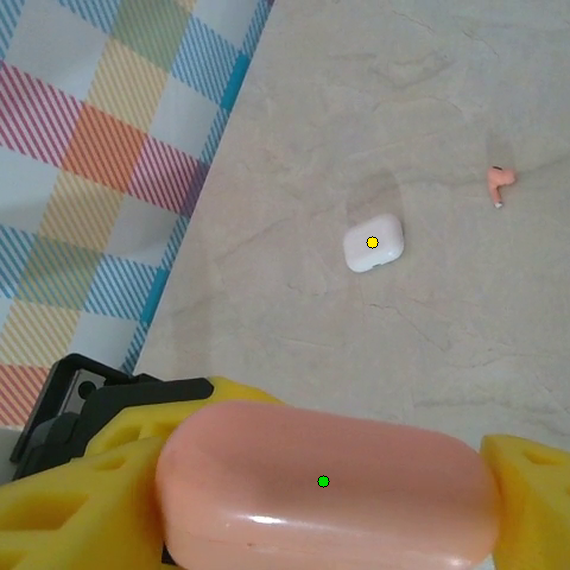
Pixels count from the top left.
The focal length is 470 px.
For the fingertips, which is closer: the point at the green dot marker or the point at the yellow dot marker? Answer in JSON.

{"result": "point at the green dot marker"}

